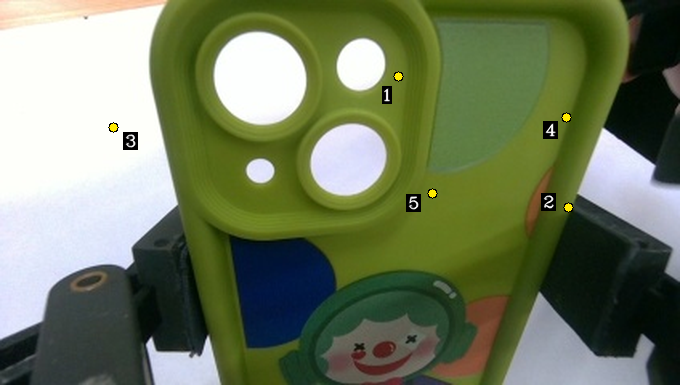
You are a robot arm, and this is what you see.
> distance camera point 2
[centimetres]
~7.1 centimetres
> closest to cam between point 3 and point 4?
Point 4
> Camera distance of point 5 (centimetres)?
~6.5 centimetres
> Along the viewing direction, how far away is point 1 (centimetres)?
~5.5 centimetres
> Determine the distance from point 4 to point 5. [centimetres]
~2.7 centimetres
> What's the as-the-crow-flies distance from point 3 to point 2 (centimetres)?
~25.5 centimetres
